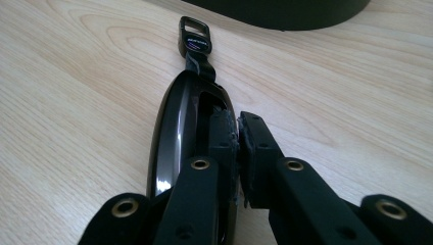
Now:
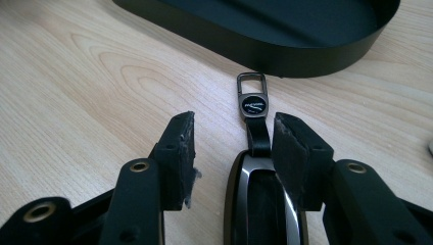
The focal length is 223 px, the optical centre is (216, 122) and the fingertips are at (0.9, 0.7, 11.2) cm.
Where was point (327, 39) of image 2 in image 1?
out of view
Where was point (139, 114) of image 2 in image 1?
[131, 73]
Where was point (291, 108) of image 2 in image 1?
[297, 59]
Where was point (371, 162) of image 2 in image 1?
[386, 105]
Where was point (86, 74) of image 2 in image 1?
[66, 36]
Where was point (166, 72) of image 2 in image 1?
[158, 31]
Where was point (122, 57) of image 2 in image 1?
[106, 19]
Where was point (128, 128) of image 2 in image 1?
[118, 87]
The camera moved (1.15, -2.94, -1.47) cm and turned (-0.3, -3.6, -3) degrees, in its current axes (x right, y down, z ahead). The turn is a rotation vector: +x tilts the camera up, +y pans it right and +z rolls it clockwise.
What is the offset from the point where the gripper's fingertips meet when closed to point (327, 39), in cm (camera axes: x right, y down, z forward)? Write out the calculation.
Match in image 1: out of view, so can't triangulate
Estimated depth: about 18.5 cm
Right of the camera = (x - centre x) * depth / focal length = (327 - 216) * 18.5 / 223 = 9.2 cm
Down from the camera = (y - centre y) * depth / focal length = (39 - 122) * 18.5 / 223 = -6.9 cm
From the fingertips = (right, down, depth) - fingertips = (9.2, -6.9, 18.5) - (0.9, 0.7, 11.2) = (8.3, -7.6, 7.3) cm
If I closed now, would that point be between the fingertips? no
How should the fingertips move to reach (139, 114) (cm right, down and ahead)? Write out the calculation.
Match in image 1: (131, 73)
Lens distortion: small
With the camera's turn undone = (131, 73) rotated by (0.3, 3.6, 3) degrees = (149, 69)
Shift in y = 69 - 114 = -45 px
Pixels from centre = 69 - 122 = -53 px
Depth = (focal length * move down - pixels from centre * move ahead) / shift = (223 * (-2.94) - (-53) * (-1.47)) / (-45) = (-655.62 - 77.91) / (-45) = -733.53 / (-45) = 16.3 cm
Right of the camera = (x - centre x) * depth / focal length = (139 - 216) * 16.3 / 223 = -5.6 cm
Down from the camera = (y - centre y) * depth / focal length = (114 - 122) * 16.3 / 223 = -0.6 cm
From the fingertips = (right, down, depth) - fingertips = (-5.6, -0.6, 16.3) - (0.9, 0.7, 11.2) = (-6.5, -1.3, 5.1) cm
If I closed now, would that point be between the fingertips? no
